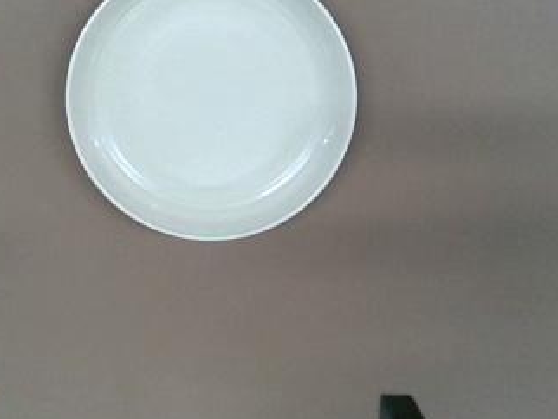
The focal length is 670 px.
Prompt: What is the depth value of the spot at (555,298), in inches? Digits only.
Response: 21.7

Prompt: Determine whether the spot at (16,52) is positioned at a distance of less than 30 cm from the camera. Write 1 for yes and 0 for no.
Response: 0

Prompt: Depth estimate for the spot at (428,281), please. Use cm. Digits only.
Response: 53.6

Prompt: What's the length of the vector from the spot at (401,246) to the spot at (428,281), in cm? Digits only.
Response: 3.8

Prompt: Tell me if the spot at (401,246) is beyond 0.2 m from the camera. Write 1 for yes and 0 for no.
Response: 1

